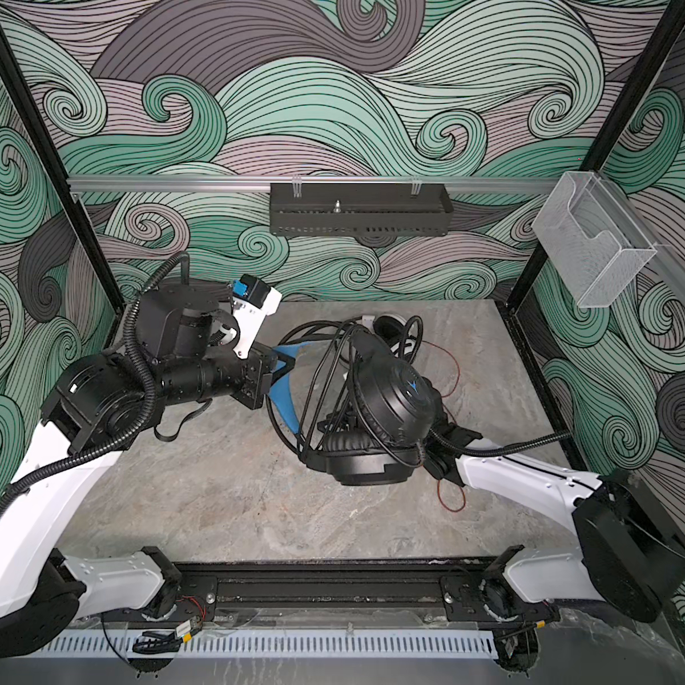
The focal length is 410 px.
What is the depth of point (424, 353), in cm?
113.0
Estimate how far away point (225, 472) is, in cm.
91.1
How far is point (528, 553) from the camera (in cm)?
63.4
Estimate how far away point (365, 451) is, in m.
0.405
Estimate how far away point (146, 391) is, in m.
0.372
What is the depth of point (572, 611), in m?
0.734
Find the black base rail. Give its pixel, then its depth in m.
(468, 584), 0.763 m
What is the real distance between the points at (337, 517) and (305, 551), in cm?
9.1
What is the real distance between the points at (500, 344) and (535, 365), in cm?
12.2
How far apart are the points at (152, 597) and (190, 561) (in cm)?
17.6
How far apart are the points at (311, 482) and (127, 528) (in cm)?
38.4
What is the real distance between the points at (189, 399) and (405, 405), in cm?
22.4
